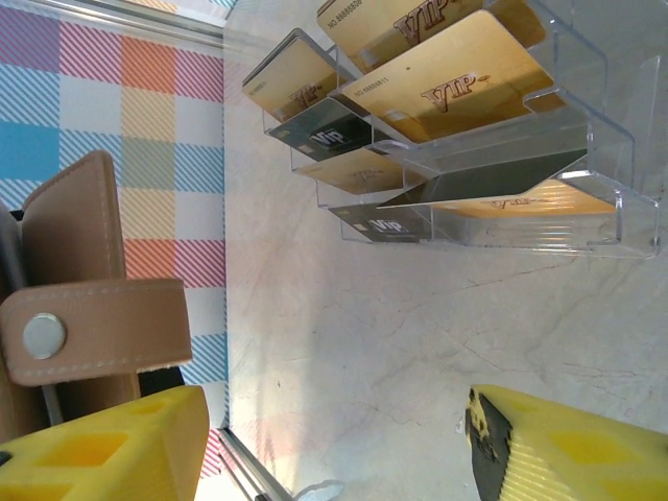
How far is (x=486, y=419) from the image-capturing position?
8.1 centimetres

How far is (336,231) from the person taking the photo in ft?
1.277

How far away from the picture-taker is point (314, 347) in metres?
0.428

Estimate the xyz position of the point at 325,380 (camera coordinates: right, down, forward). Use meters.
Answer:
(-0.004, 0.129, 0.410)

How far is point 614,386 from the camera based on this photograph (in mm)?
182

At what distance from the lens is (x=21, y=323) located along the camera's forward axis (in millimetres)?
91

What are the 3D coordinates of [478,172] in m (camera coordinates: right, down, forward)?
(0.071, -0.038, 0.195)

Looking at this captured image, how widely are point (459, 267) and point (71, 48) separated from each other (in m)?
0.720

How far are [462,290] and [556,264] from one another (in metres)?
0.063

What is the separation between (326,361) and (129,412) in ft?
1.121

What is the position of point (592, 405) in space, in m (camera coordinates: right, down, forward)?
(0.124, 0.072, 0.191)

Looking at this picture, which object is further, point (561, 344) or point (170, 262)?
point (170, 262)

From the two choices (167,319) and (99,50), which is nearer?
(167,319)

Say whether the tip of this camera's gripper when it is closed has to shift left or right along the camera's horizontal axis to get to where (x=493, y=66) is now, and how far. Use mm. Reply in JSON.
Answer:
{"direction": "right", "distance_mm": 58}

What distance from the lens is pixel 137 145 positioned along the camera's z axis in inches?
27.43

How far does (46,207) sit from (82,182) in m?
0.023

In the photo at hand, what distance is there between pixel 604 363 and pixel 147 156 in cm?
71.3

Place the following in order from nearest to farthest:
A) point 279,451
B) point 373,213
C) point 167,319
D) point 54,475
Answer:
1. point 54,475
2. point 167,319
3. point 373,213
4. point 279,451

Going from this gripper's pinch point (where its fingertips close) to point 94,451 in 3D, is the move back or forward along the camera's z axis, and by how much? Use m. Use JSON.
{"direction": "back", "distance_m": 0.020}

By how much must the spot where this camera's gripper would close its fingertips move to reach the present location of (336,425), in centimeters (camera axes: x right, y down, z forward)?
(0.6, 13.1, 29.7)

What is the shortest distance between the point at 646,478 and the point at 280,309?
460 millimetres

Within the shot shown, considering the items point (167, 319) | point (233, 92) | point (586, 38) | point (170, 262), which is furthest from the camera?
point (170, 262)

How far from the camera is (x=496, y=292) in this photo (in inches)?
9.30

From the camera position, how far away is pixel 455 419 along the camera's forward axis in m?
0.263

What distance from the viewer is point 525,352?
22.1 centimetres

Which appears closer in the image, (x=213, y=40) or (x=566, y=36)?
(x=566, y=36)

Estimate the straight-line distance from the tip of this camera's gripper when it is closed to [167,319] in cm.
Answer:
4.4
